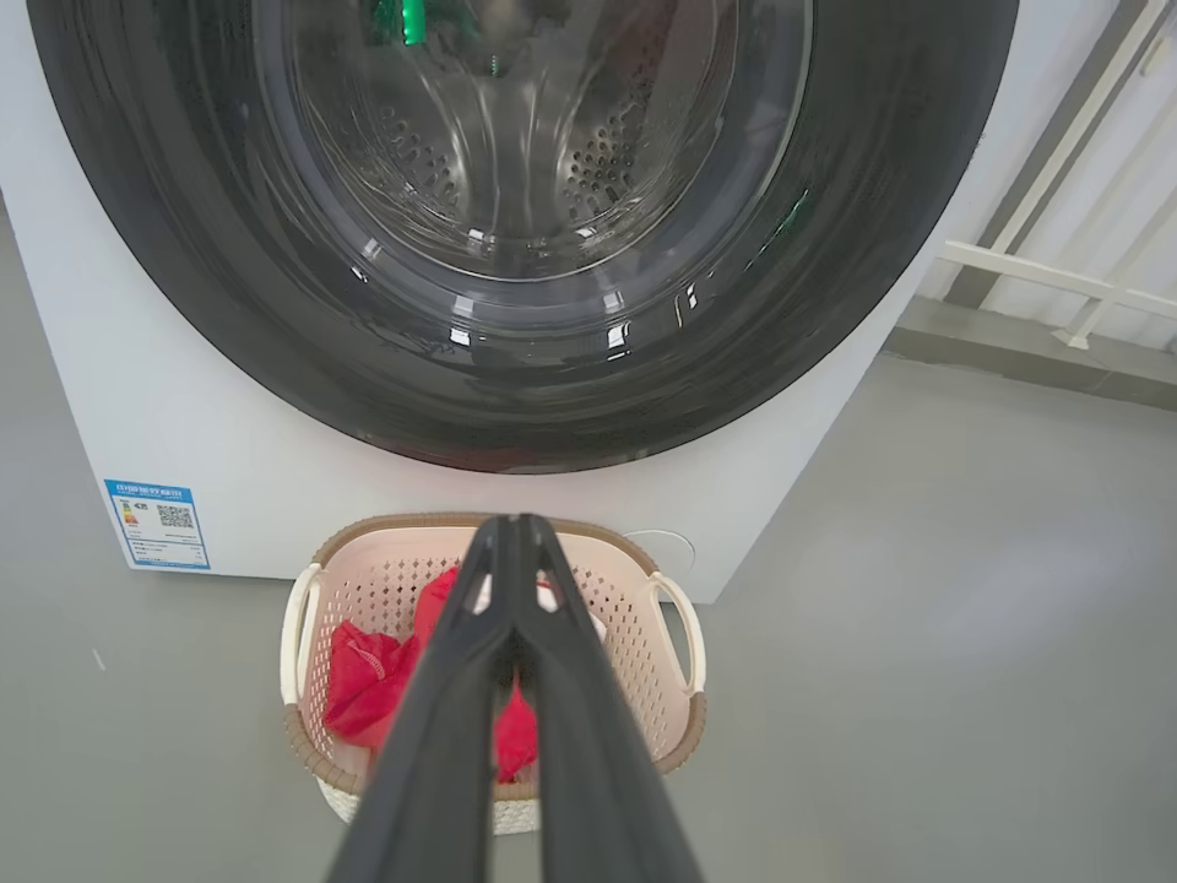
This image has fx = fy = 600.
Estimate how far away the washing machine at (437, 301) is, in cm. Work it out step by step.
Physical span ≈ 58.2 cm
Edges: (36, 301), (905, 301)
Span in the image = 905 - 36 = 869 px
Distance from the camera = focal length * physical span / span in the image = 600 * 58.2 / 869 = 40.2 cm
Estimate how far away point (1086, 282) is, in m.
1.355
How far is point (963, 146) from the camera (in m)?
0.323
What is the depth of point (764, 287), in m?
0.411
